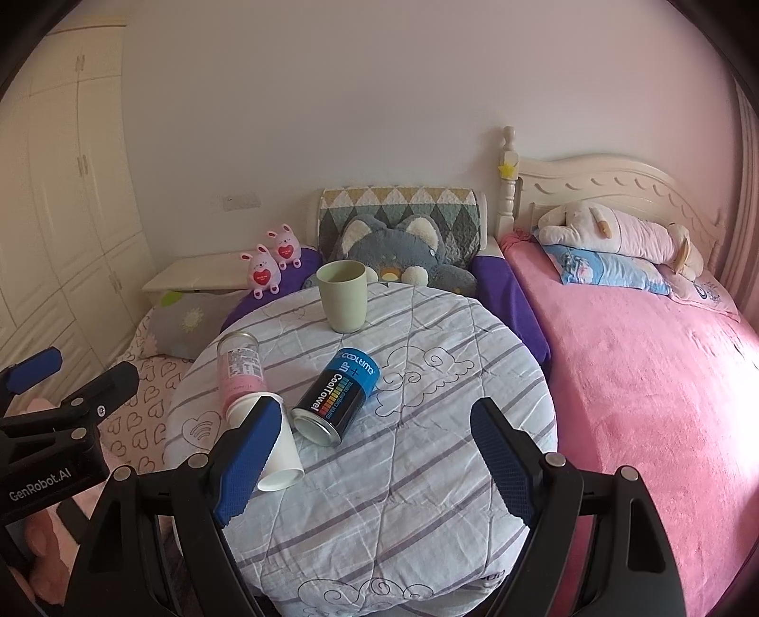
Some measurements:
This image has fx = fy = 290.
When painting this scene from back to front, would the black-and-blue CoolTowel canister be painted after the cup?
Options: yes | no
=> yes
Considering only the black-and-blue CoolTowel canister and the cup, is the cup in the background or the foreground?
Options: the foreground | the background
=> the background
